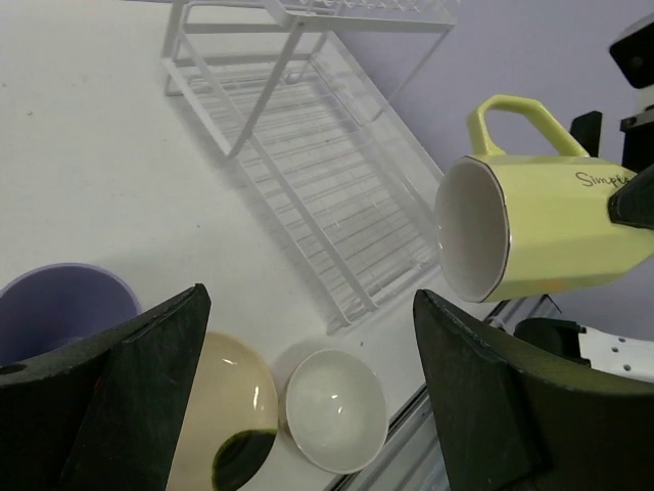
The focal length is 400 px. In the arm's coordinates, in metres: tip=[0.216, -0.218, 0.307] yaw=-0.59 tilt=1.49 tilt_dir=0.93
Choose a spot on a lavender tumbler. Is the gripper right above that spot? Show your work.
Lavender tumbler: pixel (55, 306)
Where the gripper would land: (160, 424)
Error right in the picture ≈ -0.107 m
Error up in the picture ≈ 0.062 m
Picture right, in the arm's axes = (cos(yaw), sin(yaw)) = (cos(-0.59), sin(-0.59)) = (0.831, -0.556)
Picture up, in the arm's axes = (-sin(yaw), cos(yaw)) = (0.556, 0.831)
Move = error right × picture right + error up × picture up = -0.107 × (0.831, -0.556) + 0.062 × (0.556, 0.831) = (-0.054, 0.111) m
Goal = tip + move = (0.216, -0.218) + (-0.054, 0.111) = (0.162, -0.107) m
Distance to move = √((-0.054)² + 0.111²) = 0.123 m
Lined up (within 0.02 m)? 0.123 ≥ 0.02, so no
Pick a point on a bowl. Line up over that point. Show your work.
Bowl: pixel (334, 403)
Where the gripper would land: (160, 424)
Error right in the picture ≈ 0.183 m
Error up in the picture ≈ 0.041 m
Picture right, in the arm's axes = (cos(yaw), sin(yaw)) = (cos(-0.59), sin(-0.59)) = (0.831, -0.556)
Picture up, in the arm's axes = (-sin(yaw), cos(yaw)) = (0.556, 0.831)
Move = error right × picture right + error up × picture up = 0.183 × (0.831, -0.556) + 0.041 × (0.556, 0.831) = (0.175, -0.068) m
Goal = tip + move = (0.216, -0.218) + (0.175, -0.068) = (0.391, -0.286) m
Distance to move = √(0.175² + (-0.068)²) = 0.188 m
Lined up before moving (within 0.02 m)? 0.188 ≥ 0.02, so no
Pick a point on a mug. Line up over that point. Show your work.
Mug: pixel (525, 229)
Where the gripper would land: (160, 424)
Error right in the picture ≈ 0.100 m
Error up in the picture ≈ 0.048 m
Picture right, in the arm's axes = (cos(yaw), sin(yaw)) = (cos(-0.59), sin(-0.59)) = (0.831, -0.556)
Picture up, in the arm's axes = (-sin(yaw), cos(yaw)) = (0.556, 0.831)
Move = error right × picture right + error up × picture up = 0.100 × (0.831, -0.556) + 0.048 × (0.556, 0.831) = (0.110, -0.016) m
Goal = tip + move = (0.216, -0.218) + (0.110, -0.016) = (0.326, -0.234) m
Distance to move = √(0.110² + (-0.016)²) = 0.111 m
Lined up before moving (within 0.02 m)? 0.111 ≥ 0.02, so no
